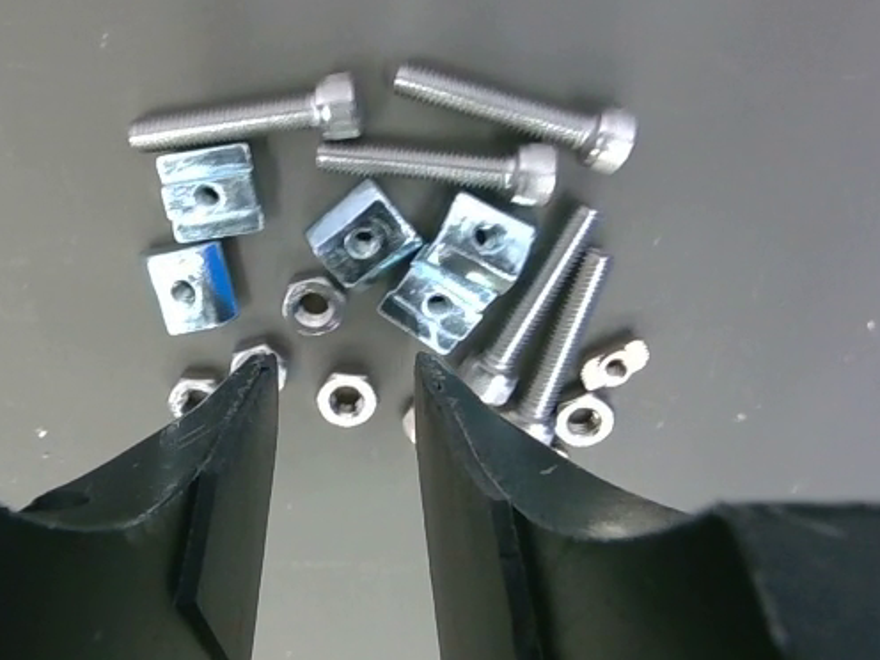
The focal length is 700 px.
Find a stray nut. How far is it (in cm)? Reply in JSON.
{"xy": [607, 369], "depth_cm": 16.0}
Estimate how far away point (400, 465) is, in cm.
17.6
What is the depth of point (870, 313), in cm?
15.5
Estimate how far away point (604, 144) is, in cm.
13.5
